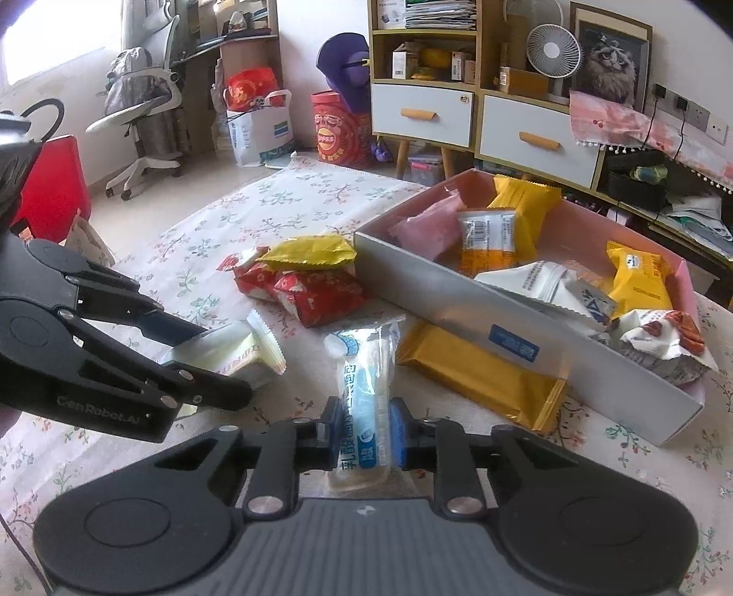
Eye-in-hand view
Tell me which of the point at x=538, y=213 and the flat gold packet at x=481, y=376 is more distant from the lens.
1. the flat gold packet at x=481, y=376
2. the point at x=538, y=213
2.
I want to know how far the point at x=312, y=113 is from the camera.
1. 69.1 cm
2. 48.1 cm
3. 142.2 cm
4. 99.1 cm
3.
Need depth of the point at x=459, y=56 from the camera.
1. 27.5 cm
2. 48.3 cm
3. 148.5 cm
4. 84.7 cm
4.
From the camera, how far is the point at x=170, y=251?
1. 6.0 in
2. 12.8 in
2.
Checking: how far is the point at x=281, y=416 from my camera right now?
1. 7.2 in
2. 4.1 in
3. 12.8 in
1.
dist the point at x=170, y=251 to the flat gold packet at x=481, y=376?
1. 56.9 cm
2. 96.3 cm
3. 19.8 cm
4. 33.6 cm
4.
